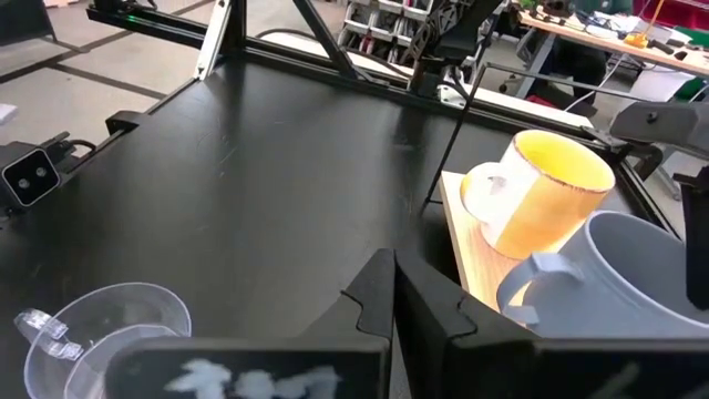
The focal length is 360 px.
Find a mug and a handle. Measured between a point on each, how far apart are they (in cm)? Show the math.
Mug: at (533, 193), depth ≈ 29.0 cm
Handle: at (36, 325), depth ≈ 19.3 cm
Offset across the image ≈ 32.8 cm
Depth offset = 29.0 - 19.3 = 9.7 cm
Distance = √(offset across the image² + depth offset²) = √(32.8² + 9.7²) = 34.2 cm
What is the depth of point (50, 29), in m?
2.218
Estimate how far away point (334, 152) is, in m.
0.503
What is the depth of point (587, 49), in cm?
232.0
